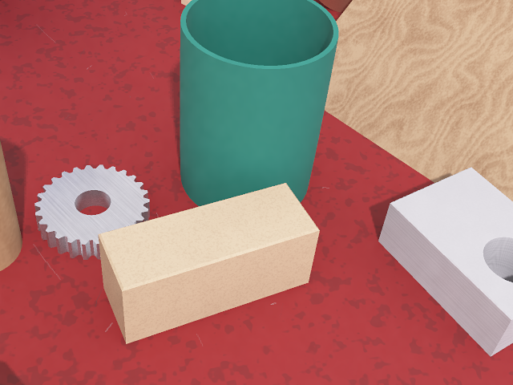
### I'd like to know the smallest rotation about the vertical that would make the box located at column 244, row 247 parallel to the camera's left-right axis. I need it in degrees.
about 26°

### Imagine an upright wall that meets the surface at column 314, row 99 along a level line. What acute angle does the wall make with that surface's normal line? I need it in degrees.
about 90°

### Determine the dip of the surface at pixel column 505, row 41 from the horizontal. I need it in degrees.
about 38°

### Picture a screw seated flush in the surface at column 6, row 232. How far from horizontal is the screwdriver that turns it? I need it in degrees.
about 0°

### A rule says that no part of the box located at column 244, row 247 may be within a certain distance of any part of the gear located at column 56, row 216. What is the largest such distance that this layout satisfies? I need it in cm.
about 1.5 centimeters

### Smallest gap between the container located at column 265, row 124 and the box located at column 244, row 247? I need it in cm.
about 1.0 centimeters

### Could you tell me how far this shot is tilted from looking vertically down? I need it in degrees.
about 46°

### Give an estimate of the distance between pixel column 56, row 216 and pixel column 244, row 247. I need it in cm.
about 8.6 centimeters

